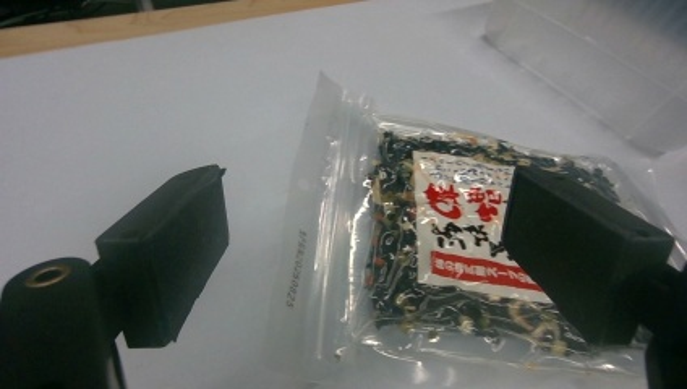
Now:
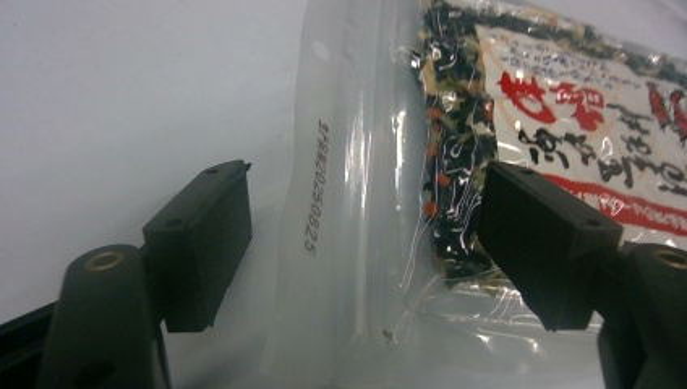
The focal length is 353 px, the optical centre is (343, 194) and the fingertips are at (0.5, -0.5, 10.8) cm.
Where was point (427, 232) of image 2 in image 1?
[366, 295]
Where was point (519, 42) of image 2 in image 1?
[443, 161]
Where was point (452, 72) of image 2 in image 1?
[392, 187]
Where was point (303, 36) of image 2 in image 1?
[293, 175]
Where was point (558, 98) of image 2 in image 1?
[467, 199]
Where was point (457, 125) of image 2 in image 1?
[392, 224]
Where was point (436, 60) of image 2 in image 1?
[382, 180]
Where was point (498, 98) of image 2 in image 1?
[421, 203]
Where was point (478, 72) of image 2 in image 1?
[410, 185]
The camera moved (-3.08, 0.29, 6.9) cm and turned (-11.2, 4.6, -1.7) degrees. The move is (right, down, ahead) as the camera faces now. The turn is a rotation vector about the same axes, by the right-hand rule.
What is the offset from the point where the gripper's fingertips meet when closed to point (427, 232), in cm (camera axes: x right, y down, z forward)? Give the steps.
Same point in image 1: (366, 295)
Lens distortion: small
Without the rotation = (366, 295) rotated by (11.2, -4.6, 1.7) degrees = (335, 224)
Shift in x = 335 - 427 = -92 px
Pixels from centre = 335 - 343 = -8 px
Depth = (focal length * move right - pixels from centre * move ahead) / shift = (353 * (-3.08) - (-8) * 6.9) / (-92) = (-1087.24 - (-55.2)) / (-92) = -1032.04 / (-92) = 11.2 cm
Right of the camera = (x - centre x) * depth / focal length = (427 - 343) * 11.2 / 353 = 2.7 cm
Down from the camera = (y - centre y) * depth / focal length = (232 - 194) * 11.2 / 353 = 1.2 cm
From the fingertips = (right, down, depth) - fingertips = (2.7, 1.2, 11.2) - (0.5, -0.5, 10.8) = (2.2, 1.7, 0.4) cm
Between the fingers? maybe
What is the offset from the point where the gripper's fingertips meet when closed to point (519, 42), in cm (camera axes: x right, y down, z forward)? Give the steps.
Same point in image 1: (443, 161)
Lens distortion: small
Without the rotation = (443, 161) rotated by (11.2, -4.6, 1.7) degrees = (418, 93)
Shift in x = 418 - 519 = -101 px
Pixels from centre = 418 - 343 = 75 px
Depth = (focal length * move right - pixels from centre * move ahead) / shift = (353 * (-3.08) - 75 * 6.9) / (-101) = (-1087.24 - 517.5) / (-101) = -1604.74 / (-101) = 15.9 cm
Right of the camera = (x - centre x) * depth / focal length = (519 - 343) * 15.9 / 353 = 7.9 cm
Down from the camera = (y - centre y) * depth / focal length = (42 - 194) * 15.9 / 353 = -6.8 cm
From the fingertips = (right, down, depth) - fingertips = (7.9, -6.8, 15.9) - (0.5, -0.5, 10.8) = (7.4, -6.3, 5.1) cm
Between the fingers? no
